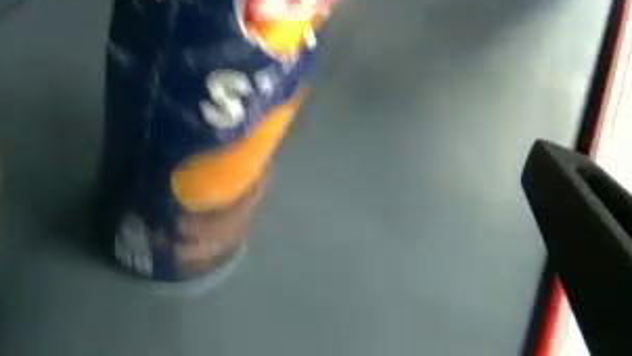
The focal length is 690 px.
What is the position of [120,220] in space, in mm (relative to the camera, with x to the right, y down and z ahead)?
(-69, 15, 232)

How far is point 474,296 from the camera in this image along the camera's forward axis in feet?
1.019

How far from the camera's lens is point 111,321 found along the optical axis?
0.254 meters

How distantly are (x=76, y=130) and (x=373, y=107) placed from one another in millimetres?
150

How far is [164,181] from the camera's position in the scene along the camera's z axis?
0.206 meters

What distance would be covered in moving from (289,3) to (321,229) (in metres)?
0.163

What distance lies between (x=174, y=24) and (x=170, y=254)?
0.105 meters

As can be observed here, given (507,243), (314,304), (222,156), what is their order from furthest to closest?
(507,243)
(314,304)
(222,156)

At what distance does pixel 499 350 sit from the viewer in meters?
0.299

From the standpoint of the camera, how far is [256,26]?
0.159 meters

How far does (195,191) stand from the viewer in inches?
8.25

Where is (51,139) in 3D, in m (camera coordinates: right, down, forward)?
(-0.118, -0.017, 0.292)

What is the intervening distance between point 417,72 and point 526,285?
12.9cm

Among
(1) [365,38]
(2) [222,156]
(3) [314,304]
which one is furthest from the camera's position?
(1) [365,38]

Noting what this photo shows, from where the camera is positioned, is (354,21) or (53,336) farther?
(354,21)

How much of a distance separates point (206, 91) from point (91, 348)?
0.409ft

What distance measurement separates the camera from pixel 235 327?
0.269 m

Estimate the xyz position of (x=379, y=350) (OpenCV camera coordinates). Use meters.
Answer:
(0.024, 0.070, 0.282)

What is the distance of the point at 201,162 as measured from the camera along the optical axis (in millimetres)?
198

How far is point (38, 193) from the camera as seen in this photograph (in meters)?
0.275

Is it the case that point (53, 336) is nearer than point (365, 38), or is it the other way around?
point (53, 336)

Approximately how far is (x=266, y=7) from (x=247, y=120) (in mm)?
41
